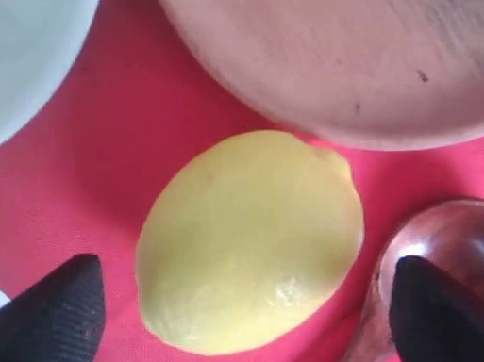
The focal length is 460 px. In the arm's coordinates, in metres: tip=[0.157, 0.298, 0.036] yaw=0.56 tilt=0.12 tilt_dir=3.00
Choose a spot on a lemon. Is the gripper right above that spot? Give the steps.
Lemon: at (249, 238)
Going straight down, the gripper lands at: (252, 289)
Gap right in the picture: about -0.001 m
Gap up in the picture: about 0.014 m
Picture right, in the arm's axes = (cos(yaw), sin(yaw)) = (cos(0.56), sin(0.56)) = (0.847, 0.531)
Picture up, in the arm's axes = (-sin(yaw), cos(yaw)) = (-0.531, 0.847)
Move = gap right * picture right + gap up * picture up = -0.001 * (0.847, 0.531) + 0.014 * (-0.531, 0.847) = (-0.008, 0.011) m
Target = tip + move = (0.157, 0.298) + (-0.008, 0.011) = (0.149, 0.309) m
Distance to move = sqrt((-0.008)^2 + 0.011^2) = 0.014 m
Lined up (within 0.02 m)? 0.014 < 0.02, so yes
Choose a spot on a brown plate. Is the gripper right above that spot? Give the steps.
Brown plate: at (352, 37)
Going straight down, the gripper lands at: (252, 289)
Gap right in the picture: about 0.026 m
Gap up in the picture: about 0.063 m
Picture right, in the arm's axes = (cos(yaw), sin(yaw)) = (cos(0.56), sin(0.56)) = (0.847, 0.531)
Picture up, in the arm's axes = (-sin(yaw), cos(yaw)) = (-0.531, 0.847)
Move = gap right * picture right + gap up * picture up = 0.026 * (0.847, 0.531) + 0.063 * (-0.531, 0.847) = (-0.011, 0.067) m
Target = tip + move = (0.157, 0.298) + (-0.011, 0.067) = (0.146, 0.365) m
Distance to move = sqrt((-0.011)^2 + 0.067^2) = 0.068 m
Lined up (within 0.02 m)? 0.068 >= 0.02, so no
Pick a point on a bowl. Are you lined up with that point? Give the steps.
Bowl: at (2, 44)
Going straight down, the gripper lands at: (252, 289)
Gap right in the picture: about -0.083 m
Gap up in the picture: about 0.057 m
Picture right, in the arm's axes = (cos(yaw), sin(yaw)) = (cos(0.56), sin(0.56)) = (0.847, 0.531)
Picture up, in the arm's axes = (-sin(yaw), cos(yaw)) = (-0.531, 0.847)
Move = gap right * picture right + gap up * picture up = -0.083 * (0.847, 0.531) + 0.057 * (-0.531, 0.847) = (-0.101, 0.004) m
Target = tip + move = (0.157, 0.298) + (-0.101, 0.004) = (0.056, 0.302) m
Distance to move = sqrt((-0.101)^2 + 0.004^2) = 0.101 m
Lined up (within 0.02 m)? 0.101 >= 0.02, so no
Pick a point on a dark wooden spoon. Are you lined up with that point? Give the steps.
Dark wooden spoon: at (455, 253)
Going straight down, the gripper lands at: (252, 289)
Gap right in the picture: about 0.062 m
Gap up in the picture: about -0.002 m
Picture right, in the arm's axes = (cos(yaw), sin(yaw)) = (cos(0.56), sin(0.56)) = (0.847, 0.531)
Picture up, in the arm's axes = (-sin(yaw), cos(yaw)) = (-0.531, 0.847)
Move = gap right * picture right + gap up * picture up = 0.062 * (0.847, 0.531) + (-0.002) * (-0.531, 0.847) = (0.054, 0.031) m
Target = tip + move = (0.157, 0.298) + (0.054, 0.031) = (0.211, 0.329) m
Distance to move = sqrt(0.054^2 + 0.031^2) = 0.062 m
Lined up (within 0.02 m)? 0.062 >= 0.02, so no
